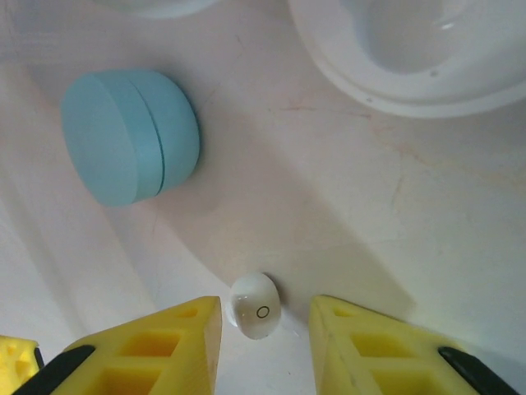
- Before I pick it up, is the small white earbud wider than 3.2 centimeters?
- no
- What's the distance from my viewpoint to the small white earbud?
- The photo places the small white earbud at a depth of 9.4 centimeters.
